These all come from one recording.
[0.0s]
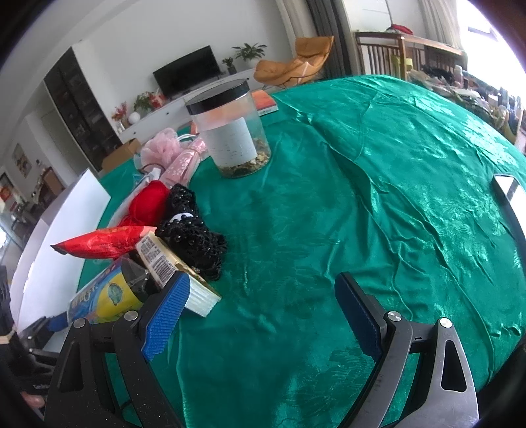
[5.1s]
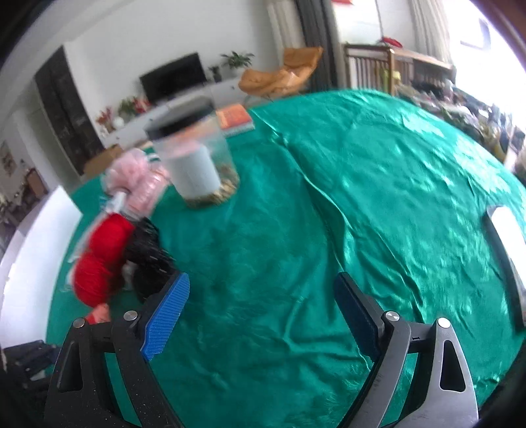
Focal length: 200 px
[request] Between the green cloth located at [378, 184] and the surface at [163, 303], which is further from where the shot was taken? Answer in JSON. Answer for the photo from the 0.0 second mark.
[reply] {"answer": "green cloth located at [378, 184]"}
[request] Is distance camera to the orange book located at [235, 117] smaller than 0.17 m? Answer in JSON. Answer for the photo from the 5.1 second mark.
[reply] {"answer": false}
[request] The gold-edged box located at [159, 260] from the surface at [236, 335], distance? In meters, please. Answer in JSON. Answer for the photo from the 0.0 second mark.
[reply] {"answer_m": 0.079}
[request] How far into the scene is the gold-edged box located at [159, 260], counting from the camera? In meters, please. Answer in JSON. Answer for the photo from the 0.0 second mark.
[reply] {"answer_m": 0.134}
